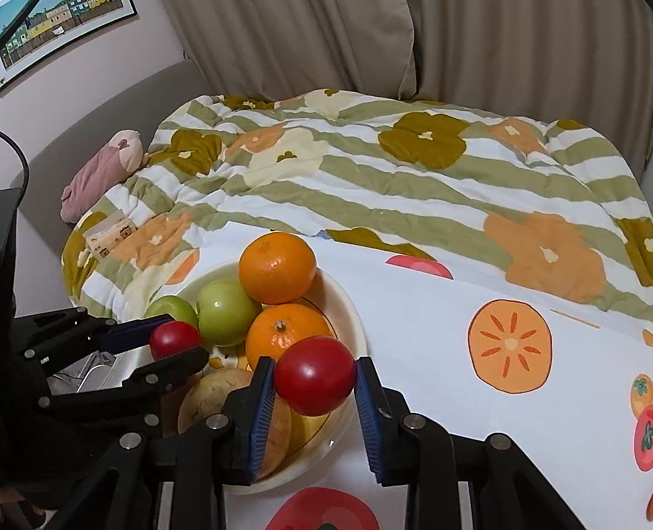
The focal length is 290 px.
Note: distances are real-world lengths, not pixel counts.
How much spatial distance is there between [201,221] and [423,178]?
571mm

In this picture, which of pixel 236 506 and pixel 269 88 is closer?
pixel 236 506

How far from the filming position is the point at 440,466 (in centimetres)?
5.2

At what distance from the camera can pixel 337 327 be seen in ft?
0.696

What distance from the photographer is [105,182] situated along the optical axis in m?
0.750

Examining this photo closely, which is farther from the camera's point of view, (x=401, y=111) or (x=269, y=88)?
(x=269, y=88)

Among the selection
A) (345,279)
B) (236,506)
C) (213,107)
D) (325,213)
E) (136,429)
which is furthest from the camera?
(213,107)

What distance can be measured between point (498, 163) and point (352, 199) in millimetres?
364

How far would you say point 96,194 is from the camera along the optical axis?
0.745 meters

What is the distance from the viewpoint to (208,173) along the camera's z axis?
87.5 cm

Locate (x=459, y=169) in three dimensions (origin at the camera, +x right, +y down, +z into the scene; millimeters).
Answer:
(318, -233, 623)

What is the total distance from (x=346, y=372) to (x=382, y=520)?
0.426 ft

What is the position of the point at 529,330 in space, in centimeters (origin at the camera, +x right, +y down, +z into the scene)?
(17.2, 5.1, 19.8)

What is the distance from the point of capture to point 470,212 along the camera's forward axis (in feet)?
1.757

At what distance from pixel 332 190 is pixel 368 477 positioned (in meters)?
0.614

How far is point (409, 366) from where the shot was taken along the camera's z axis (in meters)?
0.202

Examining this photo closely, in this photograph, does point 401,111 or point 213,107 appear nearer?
point 401,111

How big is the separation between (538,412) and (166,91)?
5.111 ft

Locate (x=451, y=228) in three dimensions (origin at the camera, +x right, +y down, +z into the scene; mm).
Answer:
(237, -72, 518)

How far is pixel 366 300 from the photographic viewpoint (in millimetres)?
249

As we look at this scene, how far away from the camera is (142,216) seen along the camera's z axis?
0.757 meters

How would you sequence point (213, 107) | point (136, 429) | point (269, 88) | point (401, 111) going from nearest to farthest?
point (136, 429) < point (401, 111) < point (213, 107) < point (269, 88)

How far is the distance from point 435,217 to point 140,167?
0.947 m
